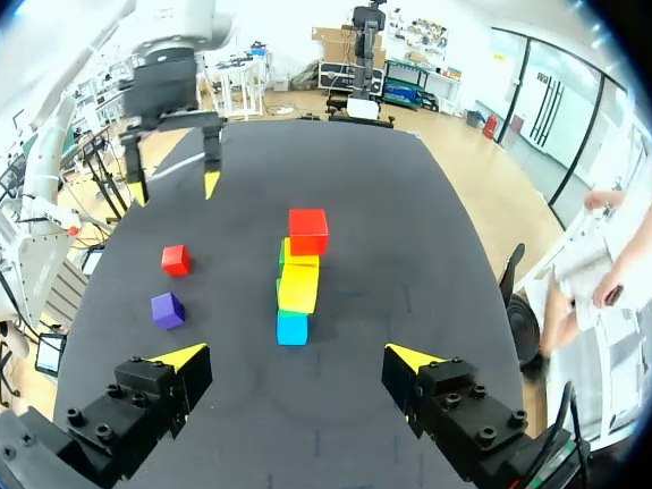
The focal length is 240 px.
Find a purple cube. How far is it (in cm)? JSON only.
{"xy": [168, 312], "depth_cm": 23.3}
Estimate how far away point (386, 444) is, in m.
0.19
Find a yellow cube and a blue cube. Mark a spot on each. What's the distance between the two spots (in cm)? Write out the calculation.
Yellow cube: at (299, 280), depth ~ 19.7 cm
Blue cube: at (291, 326), depth ~ 23.4 cm
Difference across the image ~ 4.9 cm
Depth difference = 23.4 - 19.7 = 3.7 cm
Distance = sqrt(difference across the image**2 + depth difference**2) = sqrt(4.9**2 + 3.7**2) = 6.1 cm
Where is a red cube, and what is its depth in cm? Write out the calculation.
Pixel: (310, 229)
Edge pixels: (307, 210), (310, 254)
Size in the image = sqrt((310 - 307)**2 + (254 - 210)**2) = 44 px
Real size ~ 3.8 cm
Depth = focal length * real size / size in the image = 240 * 3.8 / 44 = 20.7 cm
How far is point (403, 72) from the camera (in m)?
2.75
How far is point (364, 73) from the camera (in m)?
1.76
